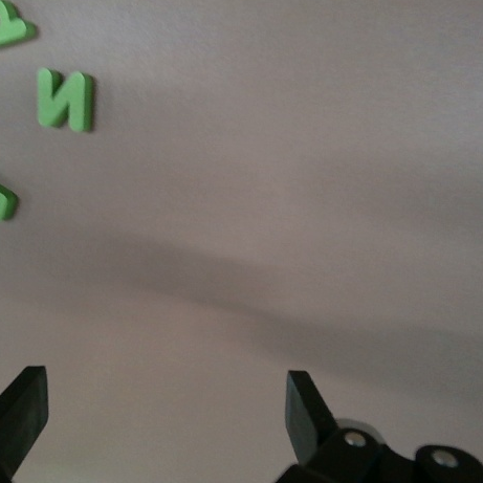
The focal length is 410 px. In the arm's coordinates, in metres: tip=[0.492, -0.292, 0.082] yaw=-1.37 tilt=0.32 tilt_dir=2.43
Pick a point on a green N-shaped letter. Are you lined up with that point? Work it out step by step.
Green N-shaped letter: pixel (67, 100)
Where the gripper would land: (212, 299)
Offset right in the image ≈ -0.079 m
Offset up in the image ≈ 0.117 m
Image right, in the arm's axes = (cos(yaw), sin(yaw)) = (cos(-1.37), sin(-1.37)) = (0.199, -0.980)
Image up, in the arm's axes = (-sin(yaw), cos(yaw)) = (0.980, 0.199)
Move = offset right × image right + offset up × image up = -0.079 × (0.199, -0.980) + 0.117 × (0.980, 0.199) = (0.099, 0.101) m
Goal = tip + move = (0.492, -0.292) + (0.099, 0.101) = (0.591, -0.191) m
Distance to move = √(0.099² + 0.101²) = 0.141 m
Lined up (within 0.02 m)? 0.141 ≥ 0.02, so no
